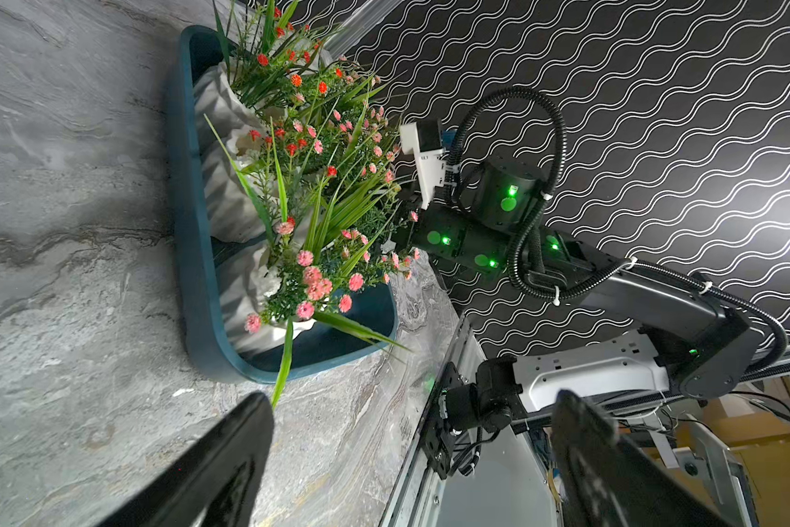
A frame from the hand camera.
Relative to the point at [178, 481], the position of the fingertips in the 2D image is higher.
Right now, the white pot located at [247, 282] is 20.8 centimetres from the gripper tips.
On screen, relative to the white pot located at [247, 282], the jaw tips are lower.
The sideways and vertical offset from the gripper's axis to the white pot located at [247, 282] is 13.4 centimetres to the left and 5.9 centimetres down.
